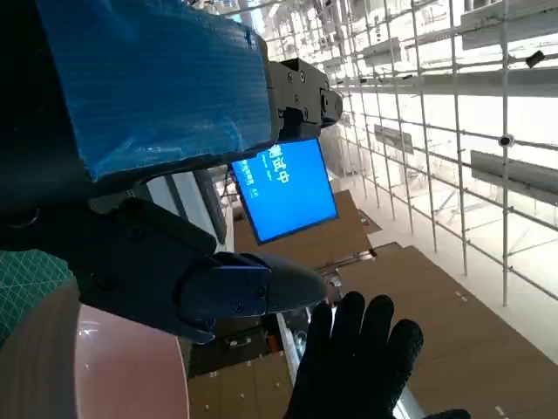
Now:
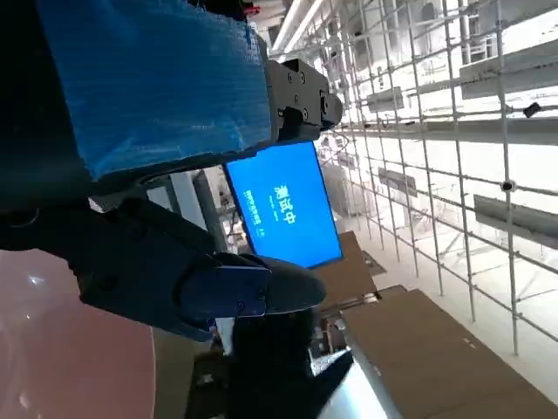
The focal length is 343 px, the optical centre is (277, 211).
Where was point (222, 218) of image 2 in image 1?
[215, 179]
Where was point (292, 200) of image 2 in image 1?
[285, 159]
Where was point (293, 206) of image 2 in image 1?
[286, 165]
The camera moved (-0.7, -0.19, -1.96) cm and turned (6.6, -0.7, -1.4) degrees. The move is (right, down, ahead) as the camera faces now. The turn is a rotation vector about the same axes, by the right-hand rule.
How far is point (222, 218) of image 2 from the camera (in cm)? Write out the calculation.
Match in image 1: (215, 179)
Lens distortion: small
Corrected for the turn = (215, 179) rotated by (-6.6, 0.7, 1.4) degrees = (220, 217)
Disparity in x = 220 - 222 = -2 px, too small to triangulate
Estimated depth ~ 133.3 cm
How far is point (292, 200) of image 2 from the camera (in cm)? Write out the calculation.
Match in image 1: (285, 159)
Lens distortion: small
Corrected for the turn = (285, 159) rotated by (-6.6, 0.7, 1.4) degrees = (290, 199)
Disparity in x = 290 - 292 = -2 px, too small to triangulate
Estimated depth ~ 128.8 cm
